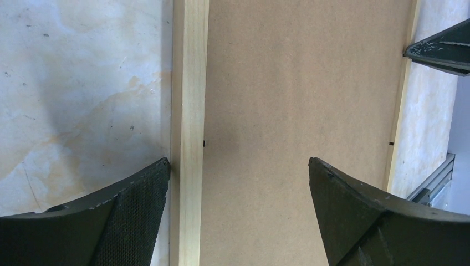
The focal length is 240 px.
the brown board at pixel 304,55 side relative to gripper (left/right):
right
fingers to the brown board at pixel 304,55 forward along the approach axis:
4.1 inches
